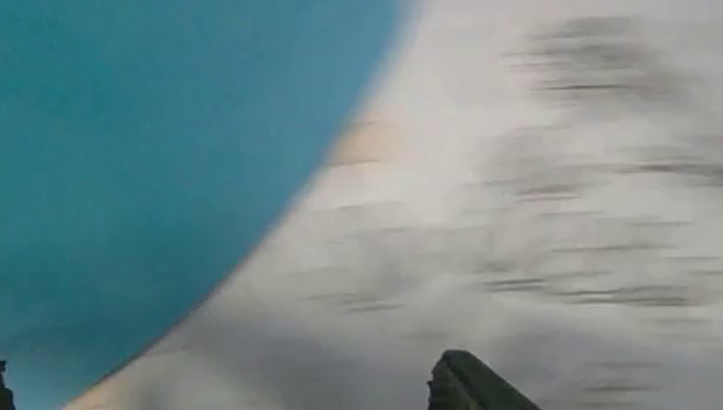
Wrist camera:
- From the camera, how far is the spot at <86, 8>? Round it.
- around 8 centimeters
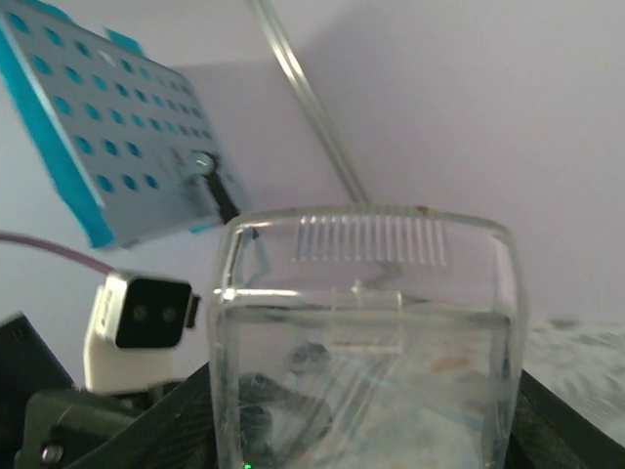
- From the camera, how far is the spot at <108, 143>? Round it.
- around 48 centimeters
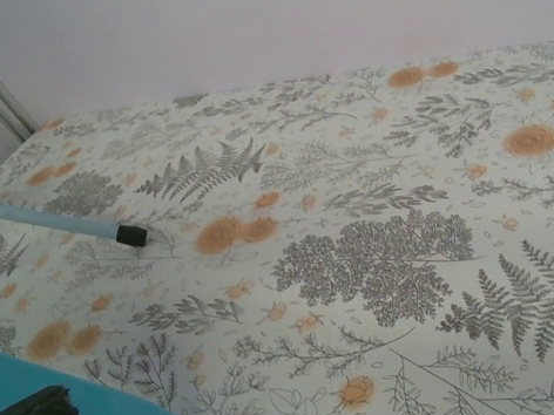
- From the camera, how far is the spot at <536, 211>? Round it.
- around 34 centimeters
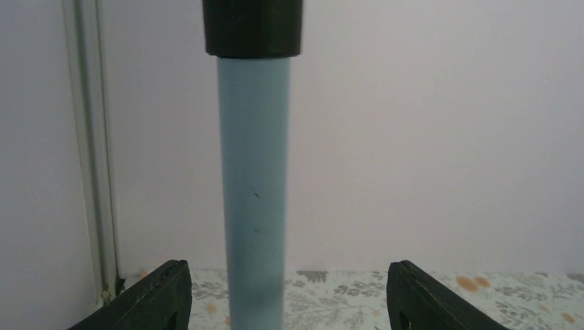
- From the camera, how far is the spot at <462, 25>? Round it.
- around 45 centimeters
